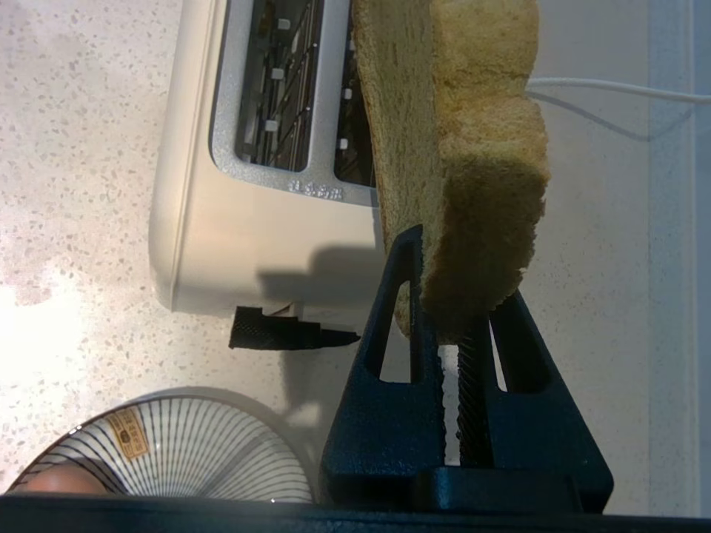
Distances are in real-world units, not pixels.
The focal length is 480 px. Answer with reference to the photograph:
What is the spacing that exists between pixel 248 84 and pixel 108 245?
17.2cm

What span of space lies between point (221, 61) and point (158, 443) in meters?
0.22

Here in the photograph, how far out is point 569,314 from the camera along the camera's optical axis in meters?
0.45

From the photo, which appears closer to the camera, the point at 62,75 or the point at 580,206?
the point at 62,75

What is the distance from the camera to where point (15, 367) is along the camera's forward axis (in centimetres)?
28.4

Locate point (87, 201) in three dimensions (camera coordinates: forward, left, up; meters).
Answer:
(0.307, 0.164, 0.040)

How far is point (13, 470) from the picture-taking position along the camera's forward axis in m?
0.28

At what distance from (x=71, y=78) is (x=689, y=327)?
22.24 inches

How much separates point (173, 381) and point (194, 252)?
16.2cm

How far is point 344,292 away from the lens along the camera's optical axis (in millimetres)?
188

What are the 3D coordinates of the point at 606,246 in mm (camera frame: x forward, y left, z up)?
(471, -260, 21)

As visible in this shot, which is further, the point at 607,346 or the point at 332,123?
the point at 607,346

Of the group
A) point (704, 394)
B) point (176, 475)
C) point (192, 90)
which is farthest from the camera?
point (704, 394)

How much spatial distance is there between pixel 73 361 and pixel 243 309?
0.16m

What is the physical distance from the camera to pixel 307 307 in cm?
19.1

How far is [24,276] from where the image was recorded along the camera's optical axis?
291mm

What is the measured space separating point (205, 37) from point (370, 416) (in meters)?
0.17

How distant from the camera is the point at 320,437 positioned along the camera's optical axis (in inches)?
12.86

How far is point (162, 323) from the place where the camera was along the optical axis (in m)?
0.31

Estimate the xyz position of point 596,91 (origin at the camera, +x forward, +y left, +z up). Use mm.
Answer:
(495, -262, 190)

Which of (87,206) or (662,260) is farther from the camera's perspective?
(662,260)

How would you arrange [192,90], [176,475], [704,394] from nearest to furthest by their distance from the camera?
1. [192,90]
2. [176,475]
3. [704,394]

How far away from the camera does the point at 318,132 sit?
0.19 meters
